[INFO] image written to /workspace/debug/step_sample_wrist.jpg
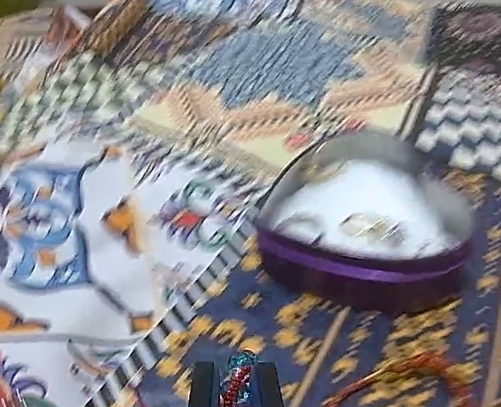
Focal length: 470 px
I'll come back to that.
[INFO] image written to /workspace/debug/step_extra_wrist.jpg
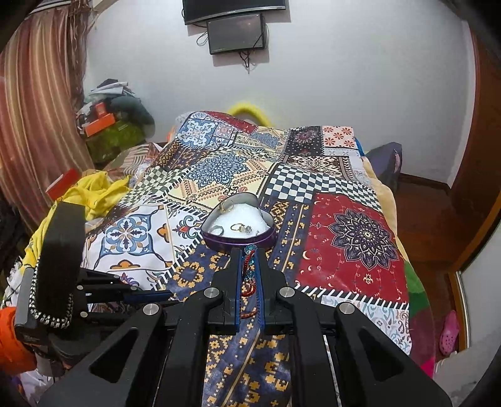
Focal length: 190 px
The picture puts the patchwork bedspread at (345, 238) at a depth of 24.1 centimetres.
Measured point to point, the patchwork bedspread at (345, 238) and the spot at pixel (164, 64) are 174.0 centimetres apart.
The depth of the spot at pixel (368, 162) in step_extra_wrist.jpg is 55.3 centimetres.
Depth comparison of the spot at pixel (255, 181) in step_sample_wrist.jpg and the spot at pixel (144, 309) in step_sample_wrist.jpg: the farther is the spot at pixel (255, 181) in step_sample_wrist.jpg.
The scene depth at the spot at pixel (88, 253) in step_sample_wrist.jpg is 22.2 centimetres.
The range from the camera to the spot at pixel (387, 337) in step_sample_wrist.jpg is 19.0 centimetres.
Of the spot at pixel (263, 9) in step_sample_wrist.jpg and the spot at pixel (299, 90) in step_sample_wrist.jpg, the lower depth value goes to the spot at pixel (299, 90) in step_sample_wrist.jpg.
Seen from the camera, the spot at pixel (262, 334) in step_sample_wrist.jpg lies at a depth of 19.8 centimetres.
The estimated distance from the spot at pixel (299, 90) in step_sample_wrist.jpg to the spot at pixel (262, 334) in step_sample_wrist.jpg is 18.7 centimetres.
